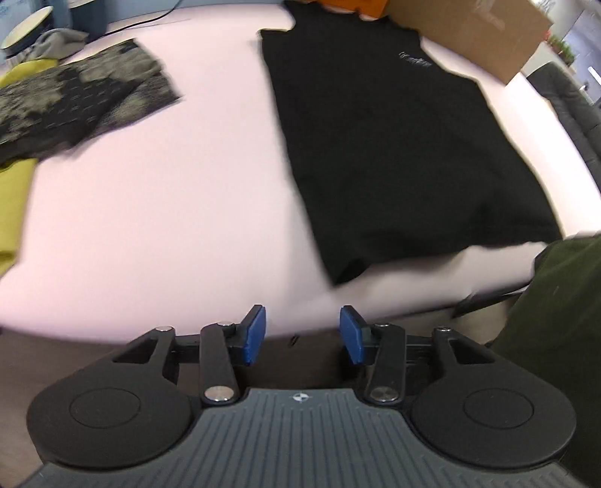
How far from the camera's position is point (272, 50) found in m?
0.290

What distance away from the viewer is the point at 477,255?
0.749 ft

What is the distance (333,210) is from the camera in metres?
0.207

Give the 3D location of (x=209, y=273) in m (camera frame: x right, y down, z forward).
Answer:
(-0.057, 0.013, 0.172)

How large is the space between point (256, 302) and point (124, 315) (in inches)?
3.38

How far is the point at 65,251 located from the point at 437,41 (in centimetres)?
79.2

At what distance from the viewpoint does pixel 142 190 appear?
0.604 feet

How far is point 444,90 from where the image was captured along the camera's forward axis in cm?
35.1

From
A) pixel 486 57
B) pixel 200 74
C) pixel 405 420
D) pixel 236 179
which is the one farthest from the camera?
pixel 486 57

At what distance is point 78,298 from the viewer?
0.143 m

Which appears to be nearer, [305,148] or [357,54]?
[305,148]

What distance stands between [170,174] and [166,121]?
0.067 meters

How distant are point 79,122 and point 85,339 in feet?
0.627

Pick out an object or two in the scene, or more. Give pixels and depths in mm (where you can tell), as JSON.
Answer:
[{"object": "black shirt", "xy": [394, 150], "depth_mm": 250}, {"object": "patterned cloth", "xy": [79, 98]}]

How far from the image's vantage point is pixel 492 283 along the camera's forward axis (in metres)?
0.219

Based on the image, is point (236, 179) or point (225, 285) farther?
point (236, 179)

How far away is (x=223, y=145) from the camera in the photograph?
8.49 inches

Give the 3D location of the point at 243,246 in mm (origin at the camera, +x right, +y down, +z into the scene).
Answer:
(-37, -5, 184)
